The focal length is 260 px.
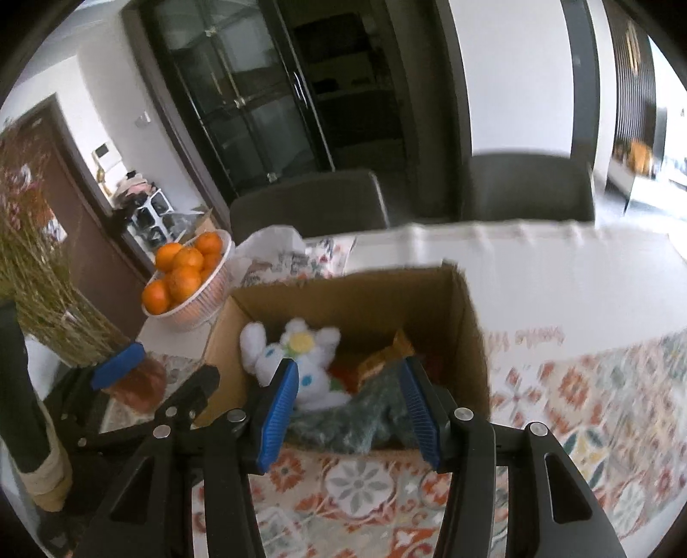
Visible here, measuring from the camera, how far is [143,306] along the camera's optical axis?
443 millimetres

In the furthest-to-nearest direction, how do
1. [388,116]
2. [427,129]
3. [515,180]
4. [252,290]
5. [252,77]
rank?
[388,116]
[427,129]
[252,77]
[515,180]
[252,290]

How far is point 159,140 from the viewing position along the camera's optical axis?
109.9cm

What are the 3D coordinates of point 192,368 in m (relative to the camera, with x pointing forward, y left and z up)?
(0.412, 0.285, -0.133)

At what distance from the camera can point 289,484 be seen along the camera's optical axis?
0.257m

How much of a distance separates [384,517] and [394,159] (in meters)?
2.715

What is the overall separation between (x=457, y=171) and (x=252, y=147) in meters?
1.184

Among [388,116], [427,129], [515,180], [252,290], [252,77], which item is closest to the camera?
[252,290]

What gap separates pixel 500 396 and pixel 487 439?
260mm

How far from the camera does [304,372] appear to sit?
24.6 cm

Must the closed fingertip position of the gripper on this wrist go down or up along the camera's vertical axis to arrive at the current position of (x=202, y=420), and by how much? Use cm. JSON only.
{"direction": "down", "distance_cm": 7.4}

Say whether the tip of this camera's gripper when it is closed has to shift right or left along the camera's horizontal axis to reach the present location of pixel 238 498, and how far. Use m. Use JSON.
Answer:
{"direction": "left", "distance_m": 0.027}

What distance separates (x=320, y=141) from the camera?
121.3cm

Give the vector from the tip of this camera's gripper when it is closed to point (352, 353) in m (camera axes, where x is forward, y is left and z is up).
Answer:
(0.217, -0.005, -0.041)

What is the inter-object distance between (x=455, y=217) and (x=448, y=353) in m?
1.473

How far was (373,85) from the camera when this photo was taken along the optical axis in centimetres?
227.3

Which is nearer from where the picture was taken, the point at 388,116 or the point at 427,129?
the point at 427,129

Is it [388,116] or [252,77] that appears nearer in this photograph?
[252,77]

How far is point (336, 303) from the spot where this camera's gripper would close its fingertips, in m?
0.137

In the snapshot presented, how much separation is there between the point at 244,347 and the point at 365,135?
3031 millimetres

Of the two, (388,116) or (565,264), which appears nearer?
(565,264)

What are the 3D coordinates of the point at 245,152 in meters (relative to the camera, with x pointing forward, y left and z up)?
(1.313, 0.599, 0.842)

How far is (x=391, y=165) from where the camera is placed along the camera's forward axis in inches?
89.92

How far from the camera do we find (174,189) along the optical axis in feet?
4.549

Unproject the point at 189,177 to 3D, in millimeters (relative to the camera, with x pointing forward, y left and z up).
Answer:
(1325, 987, 738)

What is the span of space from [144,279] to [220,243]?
1.698 m

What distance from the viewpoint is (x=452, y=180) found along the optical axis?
1.396 metres
